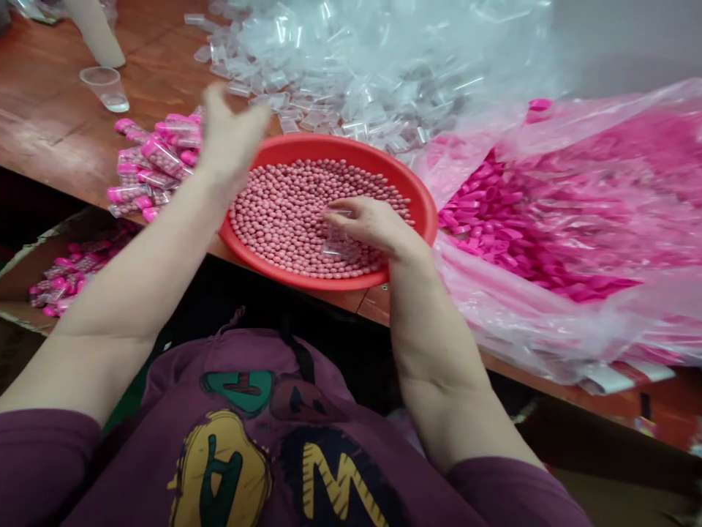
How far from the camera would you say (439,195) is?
502mm

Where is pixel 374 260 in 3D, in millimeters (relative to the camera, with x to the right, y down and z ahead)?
(29, -6, 381)

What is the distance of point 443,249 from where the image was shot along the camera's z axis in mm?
503

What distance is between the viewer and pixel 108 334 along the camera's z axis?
13.1 cm

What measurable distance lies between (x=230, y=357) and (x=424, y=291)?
11.24 inches

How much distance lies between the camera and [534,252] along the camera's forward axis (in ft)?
2.004

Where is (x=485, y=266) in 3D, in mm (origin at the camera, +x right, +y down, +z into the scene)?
(213, 6, 512)

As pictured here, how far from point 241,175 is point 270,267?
0.147 m

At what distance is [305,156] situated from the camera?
39.5cm

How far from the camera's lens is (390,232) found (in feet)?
1.013

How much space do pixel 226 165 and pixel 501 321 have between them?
0.479 m

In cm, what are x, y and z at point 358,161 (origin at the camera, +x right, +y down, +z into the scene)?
(1.0, -23.0, 42.0)

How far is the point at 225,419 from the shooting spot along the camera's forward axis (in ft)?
0.554

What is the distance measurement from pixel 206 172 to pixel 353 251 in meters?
0.271

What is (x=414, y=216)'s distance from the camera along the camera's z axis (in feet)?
1.364

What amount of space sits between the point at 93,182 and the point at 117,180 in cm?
4.3

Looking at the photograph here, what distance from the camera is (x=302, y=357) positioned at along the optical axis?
357 mm
